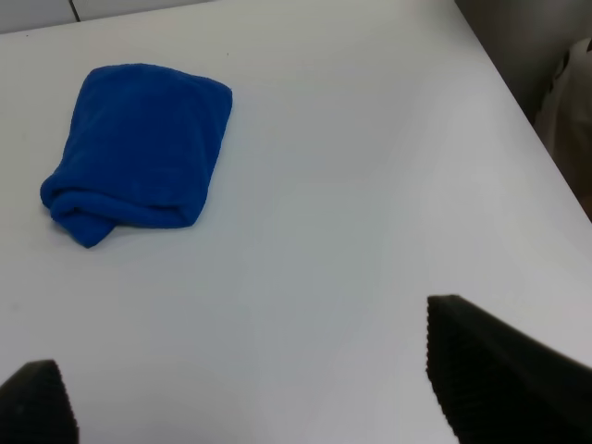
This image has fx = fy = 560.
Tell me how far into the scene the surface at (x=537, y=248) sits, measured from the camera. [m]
0.362 metres.

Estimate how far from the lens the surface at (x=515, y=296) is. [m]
0.341 metres.

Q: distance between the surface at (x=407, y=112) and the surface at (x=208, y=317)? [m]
0.229 metres.

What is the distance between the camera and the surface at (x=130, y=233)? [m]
0.372 metres.

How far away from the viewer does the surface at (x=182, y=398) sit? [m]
0.305 metres.

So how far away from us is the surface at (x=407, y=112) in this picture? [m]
0.443 metres.

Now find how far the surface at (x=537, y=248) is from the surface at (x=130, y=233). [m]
0.266 metres.

